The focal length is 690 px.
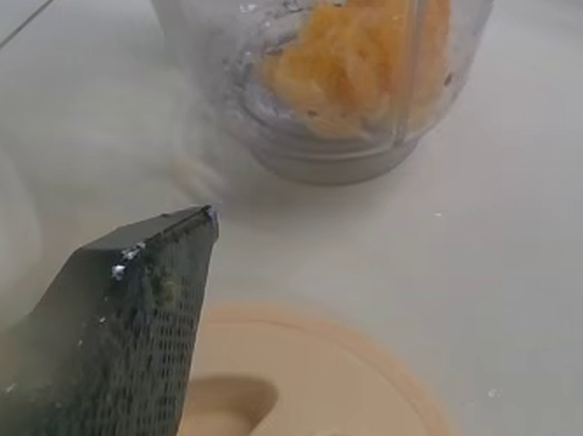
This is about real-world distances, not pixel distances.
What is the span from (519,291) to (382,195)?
0.060 m

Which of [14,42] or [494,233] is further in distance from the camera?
[14,42]

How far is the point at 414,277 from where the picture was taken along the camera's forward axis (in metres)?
0.225

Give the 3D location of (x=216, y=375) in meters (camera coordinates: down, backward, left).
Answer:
(0.042, -0.190, 0.019)

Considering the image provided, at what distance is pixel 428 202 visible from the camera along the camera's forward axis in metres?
0.244

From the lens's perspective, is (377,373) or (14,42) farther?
(14,42)

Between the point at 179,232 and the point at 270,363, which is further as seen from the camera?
the point at 270,363

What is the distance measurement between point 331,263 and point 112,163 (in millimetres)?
93

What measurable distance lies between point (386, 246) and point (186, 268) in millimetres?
149

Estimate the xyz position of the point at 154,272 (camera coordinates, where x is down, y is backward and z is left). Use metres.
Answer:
(0.006, -0.081, 0.015)

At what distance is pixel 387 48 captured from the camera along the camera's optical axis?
0.637 feet

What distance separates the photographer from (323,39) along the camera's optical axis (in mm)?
187

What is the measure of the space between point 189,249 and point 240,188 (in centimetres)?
16.2

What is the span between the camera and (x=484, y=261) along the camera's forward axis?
0.741 feet

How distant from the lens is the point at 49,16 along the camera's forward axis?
1.055ft

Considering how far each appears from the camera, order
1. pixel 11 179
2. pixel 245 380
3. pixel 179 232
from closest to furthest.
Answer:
pixel 179 232, pixel 245 380, pixel 11 179

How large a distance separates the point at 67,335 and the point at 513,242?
19.0 centimetres

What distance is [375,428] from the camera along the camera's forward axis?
0.581 ft

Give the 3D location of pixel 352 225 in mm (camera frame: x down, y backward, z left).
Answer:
(2, -241, -22)

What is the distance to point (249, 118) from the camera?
0.721 feet

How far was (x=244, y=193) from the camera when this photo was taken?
0.830ft

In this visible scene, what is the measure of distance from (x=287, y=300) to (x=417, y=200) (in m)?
0.060

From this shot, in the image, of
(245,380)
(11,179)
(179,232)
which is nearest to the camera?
(179,232)
